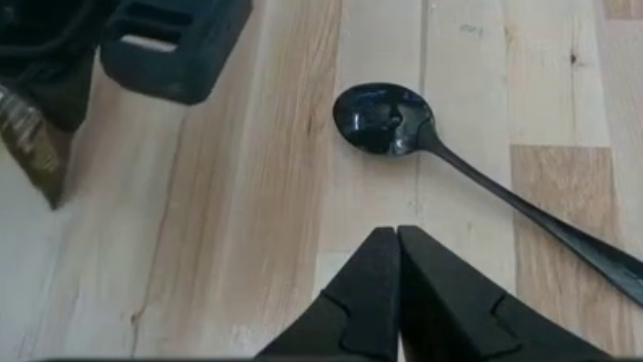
**Would the dark spoon at <481, 174> be more than 0.4m from the camera in this shot? Format: JSON**
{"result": false}

**camera to the packet at <31, 140> distance pls
Measure in meters. No need to be exact. Format: JSON**
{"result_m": 0.27}

**The spot at pixel <348, 112> — depth? Measure in meters. No need to be exact. Format: JSON**
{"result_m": 0.26}

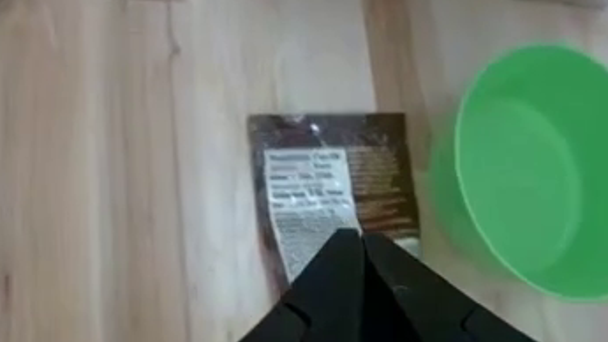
**Would the brown packet at <335, 191> be more than 0.6m from the camera in this shot? Format: JSON**
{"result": false}

**camera to the spot at pixel <129, 191> distance pls
Measure in meters. No need to be exact. Format: JSON**
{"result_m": 0.24}

**The spot at pixel <393, 154> — depth? Measure in meters. No need to be exact. Format: JSON**
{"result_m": 0.28}

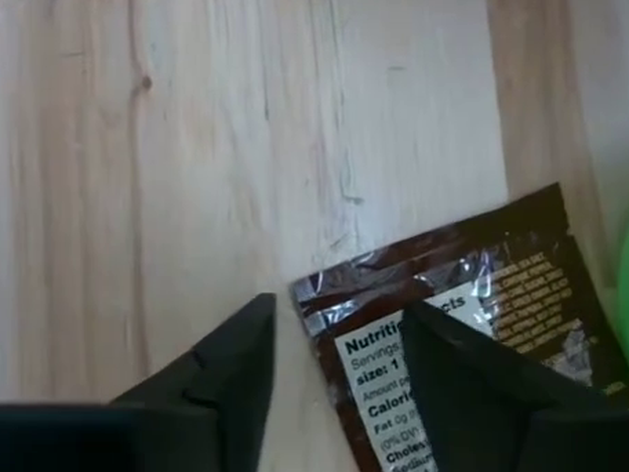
**Would the spot at pixel <589, 188> be more than 0.24m from the camera in this shot? Format: JSON**
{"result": false}

**camera to the spot at pixel <26, 286> distance pls
Measure in meters. No need to be exact. Format: JSON**
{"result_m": 0.10}

**The spot at pixel <549, 196> — depth? Measure in meters. No need to be exact. Format: JSON**
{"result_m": 0.12}

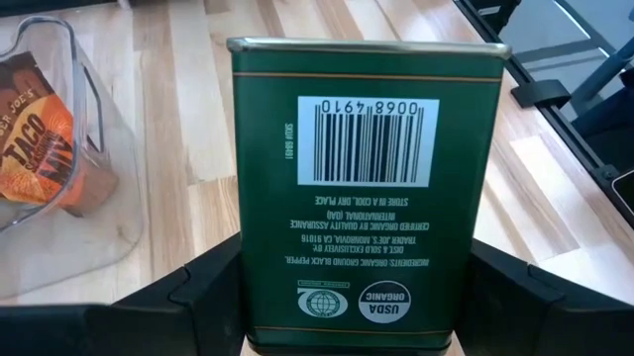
**Would the dark green rectangular metal tin at <364, 188> be more than 0.04m from the camera in this shot? Format: JSON**
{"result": true}

**camera to the spot at pixel <581, 68> distance pls
Measure in meters. No need to be exact. Format: JSON**
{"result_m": 1.51}

**The spot at pixel <433, 129> — depth? Measure in meters. No need to be exact. Format: JSON**
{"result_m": 0.07}

